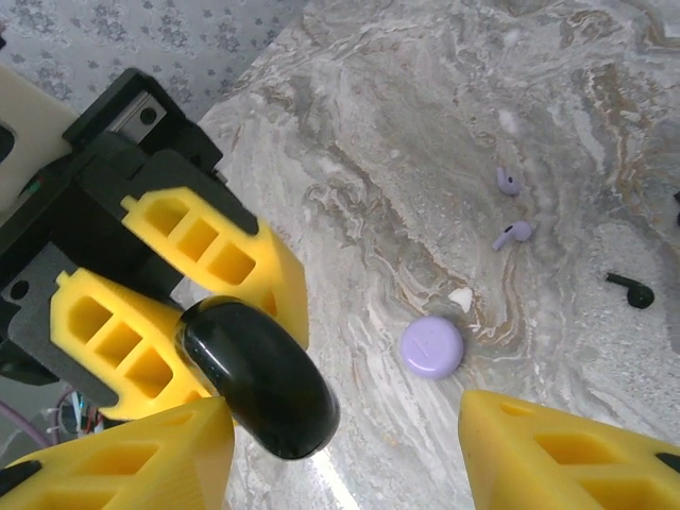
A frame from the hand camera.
From the camera, how far is the black earbud @ (631, 288) in millimeters? No need to be exact. Answer: 280
How far away from the viewer does the purple case @ (431, 346) sit in millimeters? No need to be exact. Answer: 318
Now find how far the purple case @ (431, 346) is from the table @ (425, 129). Measure in millimeters. No need to be exact. Answer: 236
Compare the depth of the table @ (425, 129) and the spot at (142, 335). Which is farther? Answer: table @ (425, 129)
does the spot at (619, 435) sit further than 100 mm away from the lens
True or false? Answer: false
From the camera's viewpoint, is the spot at (549, 291) closer in than the spot at (635, 19)? True or false? Answer: true
What's the distance to the spot at (181, 391) from the camera position in millimeters? No need to be exact. Answer: 110
